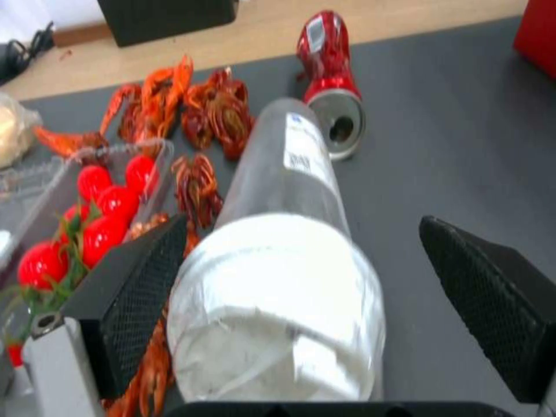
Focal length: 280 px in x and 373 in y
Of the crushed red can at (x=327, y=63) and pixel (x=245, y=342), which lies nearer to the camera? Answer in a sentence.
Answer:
Of the two, the crushed red can at (x=327, y=63) and pixel (x=245, y=342), the one nearest the camera is pixel (x=245, y=342).
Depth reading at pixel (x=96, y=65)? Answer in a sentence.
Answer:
The scene depth at pixel (x=96, y=65) is 0.483 meters.
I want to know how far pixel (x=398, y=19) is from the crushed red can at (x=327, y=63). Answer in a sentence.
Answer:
In the real scene, pixel (x=398, y=19) and the crushed red can at (x=327, y=63) are separated by 0.219 meters, point to point.
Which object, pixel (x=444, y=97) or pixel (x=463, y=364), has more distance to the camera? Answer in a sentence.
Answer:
Ranking pixel (x=444, y=97) and pixel (x=463, y=364) by depth, the farther comes out as pixel (x=444, y=97).
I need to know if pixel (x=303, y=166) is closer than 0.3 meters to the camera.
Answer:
Yes.
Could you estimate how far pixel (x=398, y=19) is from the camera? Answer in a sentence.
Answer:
Along the camera's viewing axis, pixel (x=398, y=19) is 0.402 meters out.
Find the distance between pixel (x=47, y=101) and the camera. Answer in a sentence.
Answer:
Pixel (x=47, y=101) is at a depth of 0.424 meters.
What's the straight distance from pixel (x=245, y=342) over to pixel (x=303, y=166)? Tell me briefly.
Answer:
Straight-line distance, pixel (x=245, y=342) to pixel (x=303, y=166): 0.065 meters.
